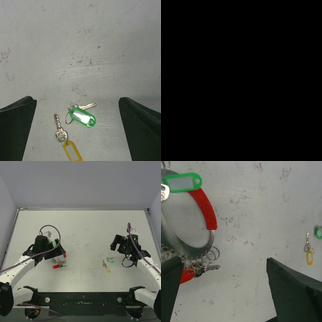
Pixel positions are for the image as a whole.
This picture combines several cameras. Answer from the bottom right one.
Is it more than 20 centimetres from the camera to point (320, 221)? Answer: yes
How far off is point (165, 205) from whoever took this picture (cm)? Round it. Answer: 18
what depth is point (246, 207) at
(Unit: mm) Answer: 260
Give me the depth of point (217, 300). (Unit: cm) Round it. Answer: 27
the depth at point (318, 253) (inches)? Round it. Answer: 18
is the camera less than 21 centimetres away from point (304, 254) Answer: no
